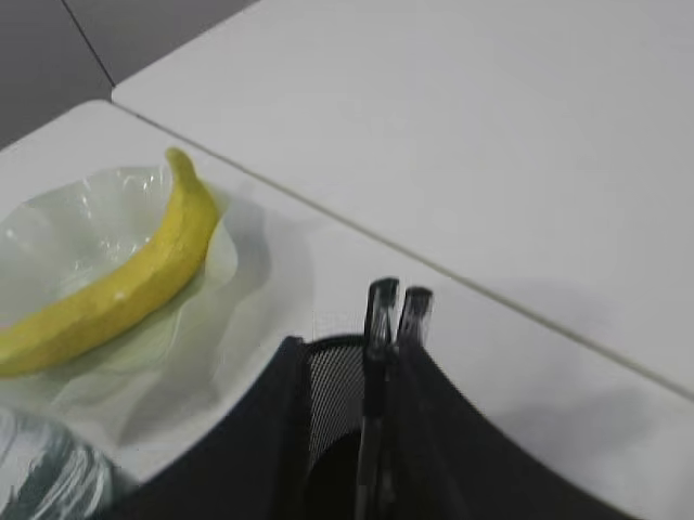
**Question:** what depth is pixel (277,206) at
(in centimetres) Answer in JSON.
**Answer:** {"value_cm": 46.3}

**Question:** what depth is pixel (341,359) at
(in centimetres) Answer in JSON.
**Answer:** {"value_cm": 23.3}

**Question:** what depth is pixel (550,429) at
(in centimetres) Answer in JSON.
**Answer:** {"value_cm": 28.8}

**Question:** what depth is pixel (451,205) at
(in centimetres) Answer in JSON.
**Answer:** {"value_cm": 42.3}

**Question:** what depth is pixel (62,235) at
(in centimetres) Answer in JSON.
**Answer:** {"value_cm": 43.7}

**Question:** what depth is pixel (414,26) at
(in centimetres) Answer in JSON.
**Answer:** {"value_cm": 64.9}

